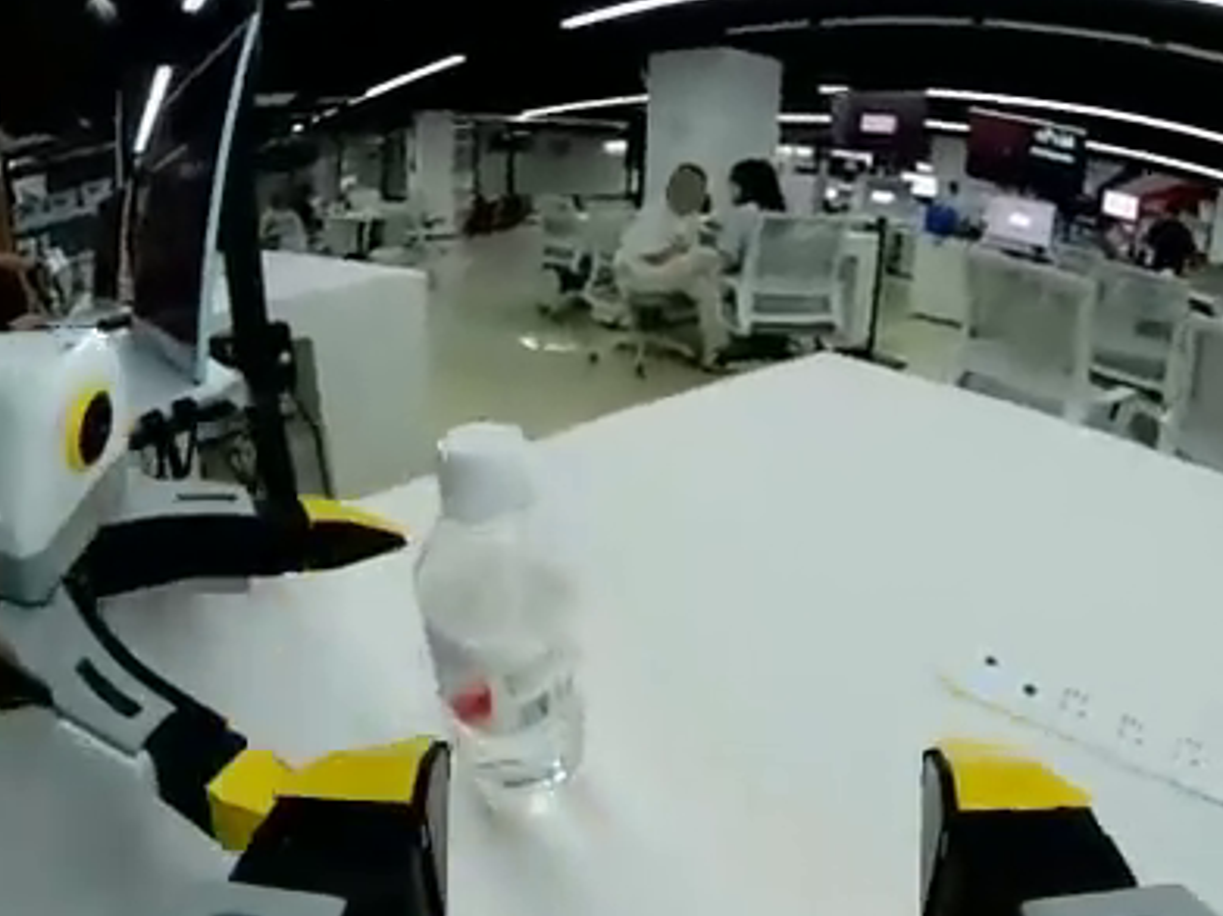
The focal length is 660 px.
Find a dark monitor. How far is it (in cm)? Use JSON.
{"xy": [179, 176], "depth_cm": 37.5}
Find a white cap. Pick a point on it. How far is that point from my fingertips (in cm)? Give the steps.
Where the fingertips would meet: at (731, 730), depth: about 12.8 cm
White cap: at (483, 458), depth: about 21.0 cm
Ahead = object depth - fingertip depth = 21.0 - 12.8 = 8.2 cm
Right of the fingertips: about -7.5 cm
Down from the fingertips: about -5.7 cm
Straight-line distance = sqrt(ahead^2 + right^2 + down^2) = sqrt(8.2^2 + (-7.5)^2 + (-5.7)^2) = 12.5 cm
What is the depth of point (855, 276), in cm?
329.4
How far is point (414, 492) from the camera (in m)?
0.553
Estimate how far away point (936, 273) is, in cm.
468.6
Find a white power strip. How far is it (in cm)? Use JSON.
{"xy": [1096, 729], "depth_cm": 30.5}
